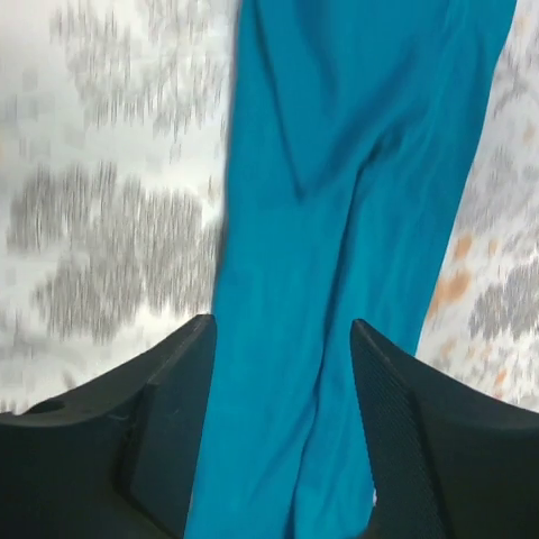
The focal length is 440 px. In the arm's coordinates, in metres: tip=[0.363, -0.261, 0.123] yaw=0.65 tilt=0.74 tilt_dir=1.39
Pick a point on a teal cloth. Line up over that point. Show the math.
Teal cloth: at (363, 94)
Where the gripper would land: (167, 241)
Error right in the image ≈ 0.120 m
Error up in the image ≈ 0.071 m
Image right, in the arm's axes = (cos(yaw), sin(yaw)) = (cos(0.65), sin(0.65)) = (0.796, 0.605)
Image up, in the arm's axes = (-sin(yaw), cos(yaw)) = (-0.605, 0.796)
Move = error right · image right + error up · image up = 0.120 · (0.796, 0.605) + 0.071 · (-0.605, 0.796) = (0.053, 0.129) m
Target = tip + move = (0.363, -0.261) + (0.053, 0.129) = (0.416, -0.132) m
Distance to move = √(0.053² + 0.129²) = 0.139 m
Lined up before the move (within 0.02 m)? 0.139 ≥ 0.02, so no
